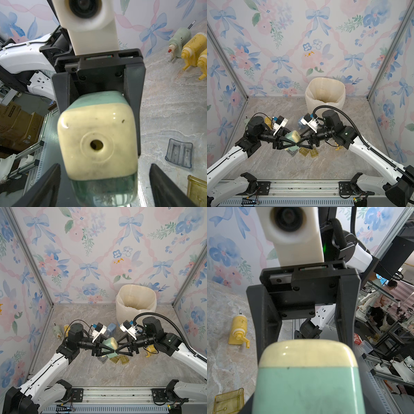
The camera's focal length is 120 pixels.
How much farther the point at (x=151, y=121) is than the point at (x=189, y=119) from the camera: 7.0 cm.
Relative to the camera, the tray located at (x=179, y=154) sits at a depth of 31.3 cm.
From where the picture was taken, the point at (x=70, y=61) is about 13.2 cm away.
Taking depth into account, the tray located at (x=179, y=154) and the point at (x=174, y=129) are 6.7 cm apart.
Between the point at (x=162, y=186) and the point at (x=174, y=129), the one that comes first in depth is the point at (x=162, y=186).
